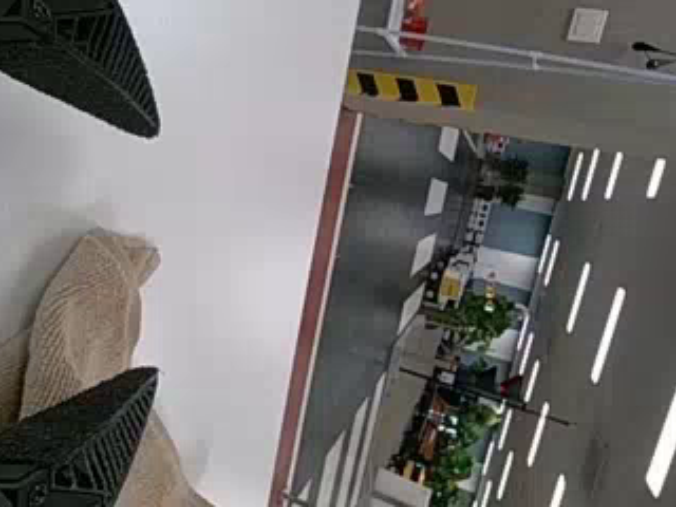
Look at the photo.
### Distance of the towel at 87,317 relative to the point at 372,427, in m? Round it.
6.57 metres

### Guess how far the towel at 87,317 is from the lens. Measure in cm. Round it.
25 centimetres

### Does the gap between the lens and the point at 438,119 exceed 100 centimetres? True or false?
True

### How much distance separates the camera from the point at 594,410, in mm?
5537 millimetres

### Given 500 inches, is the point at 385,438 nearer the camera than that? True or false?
True

